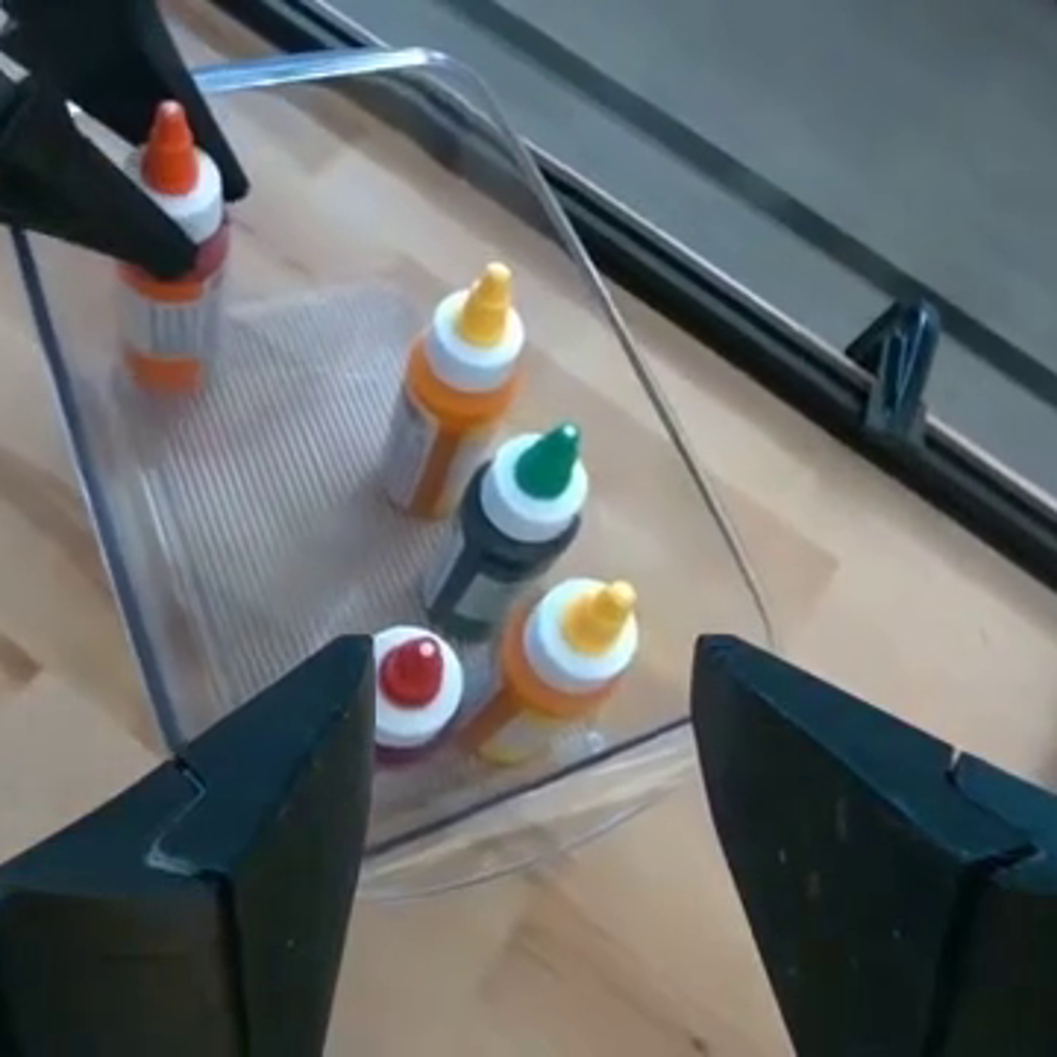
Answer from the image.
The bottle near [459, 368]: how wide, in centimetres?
about 3.3cm
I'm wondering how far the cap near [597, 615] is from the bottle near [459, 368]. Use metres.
about 0.087m
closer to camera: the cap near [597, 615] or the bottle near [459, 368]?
the cap
